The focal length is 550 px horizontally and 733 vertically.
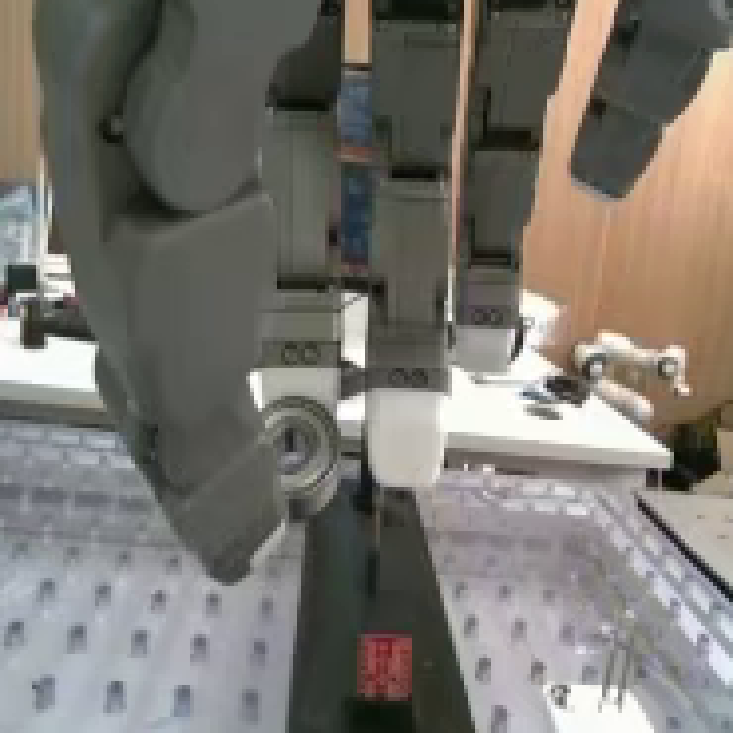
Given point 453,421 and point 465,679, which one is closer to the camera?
point 465,679

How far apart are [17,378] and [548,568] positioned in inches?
25.26

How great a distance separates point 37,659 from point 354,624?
12.4cm

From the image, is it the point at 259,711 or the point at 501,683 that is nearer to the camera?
the point at 259,711

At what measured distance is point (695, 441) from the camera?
2.758 meters

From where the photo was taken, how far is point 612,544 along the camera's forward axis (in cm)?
35.0

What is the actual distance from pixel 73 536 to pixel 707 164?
124.08 inches

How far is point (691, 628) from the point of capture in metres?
0.282

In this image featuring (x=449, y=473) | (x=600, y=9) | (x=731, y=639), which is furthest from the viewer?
(x=600, y=9)

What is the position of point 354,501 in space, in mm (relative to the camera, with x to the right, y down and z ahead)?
(-7, 62, 339)

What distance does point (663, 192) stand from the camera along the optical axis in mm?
2665

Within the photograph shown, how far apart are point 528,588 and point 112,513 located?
9.16 inches

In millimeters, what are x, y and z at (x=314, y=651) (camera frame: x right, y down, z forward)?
(-21, 87, 225)

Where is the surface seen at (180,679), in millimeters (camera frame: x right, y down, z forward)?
(-72, 91, 215)

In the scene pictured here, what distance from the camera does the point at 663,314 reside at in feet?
9.037

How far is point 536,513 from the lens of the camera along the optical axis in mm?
376

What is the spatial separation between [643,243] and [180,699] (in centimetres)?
295.1

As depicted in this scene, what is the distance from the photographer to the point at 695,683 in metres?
0.246

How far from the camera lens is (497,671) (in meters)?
0.238

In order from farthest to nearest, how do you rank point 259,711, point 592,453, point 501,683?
point 592,453, point 501,683, point 259,711

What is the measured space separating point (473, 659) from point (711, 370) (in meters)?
3.134

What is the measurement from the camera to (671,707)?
0.760 ft

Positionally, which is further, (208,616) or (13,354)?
(13,354)
